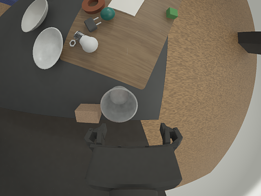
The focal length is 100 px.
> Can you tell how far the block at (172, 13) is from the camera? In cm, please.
20.3 cm
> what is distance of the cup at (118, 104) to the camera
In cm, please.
30.2 cm
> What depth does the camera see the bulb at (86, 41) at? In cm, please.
20.3 cm
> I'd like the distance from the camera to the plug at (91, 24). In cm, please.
20.4 cm
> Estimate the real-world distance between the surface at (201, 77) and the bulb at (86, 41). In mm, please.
1624 mm
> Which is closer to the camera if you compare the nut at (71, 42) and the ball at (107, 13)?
The ball
